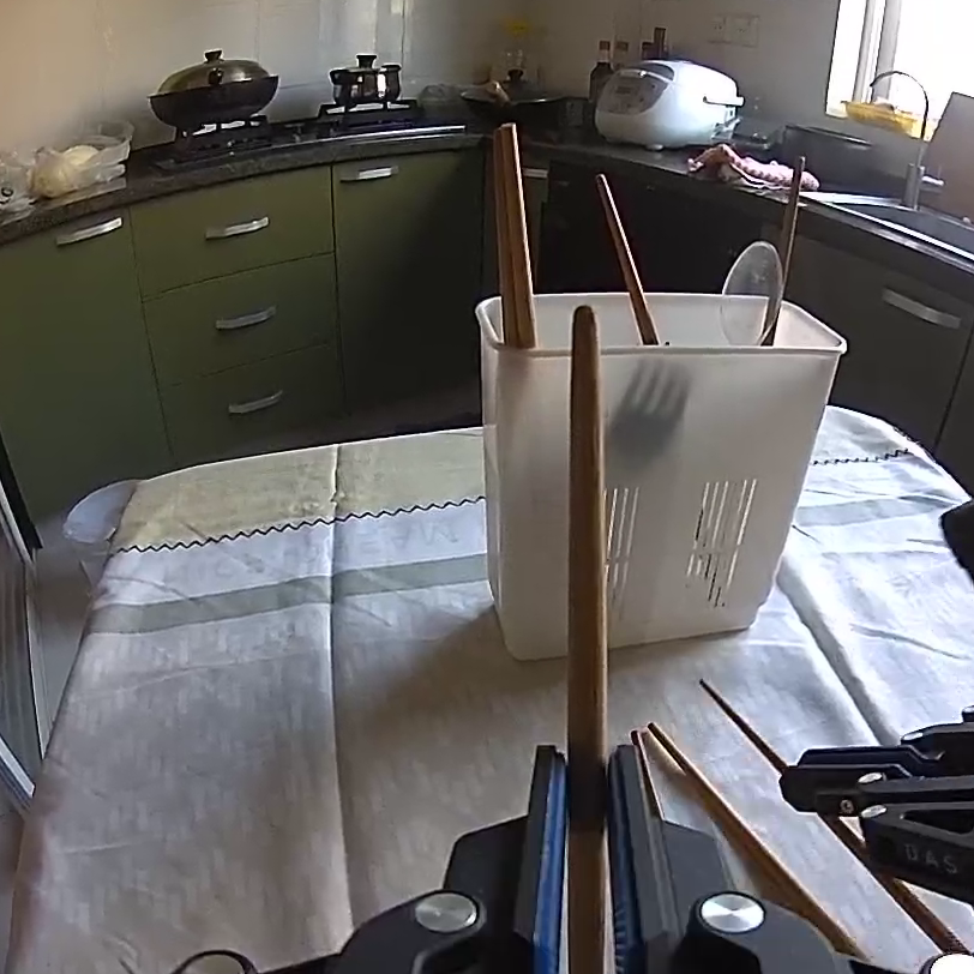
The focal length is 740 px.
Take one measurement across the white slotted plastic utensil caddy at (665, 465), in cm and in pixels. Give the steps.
Real size: about 16.1 cm
Opposite edges: (658, 294), (674, 637)
Apparent size = sqrt((674 - 658)^2 + (637 - 294)^2) = 343 px
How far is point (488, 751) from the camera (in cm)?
30.7
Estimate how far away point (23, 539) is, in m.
1.35
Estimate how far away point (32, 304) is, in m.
1.13
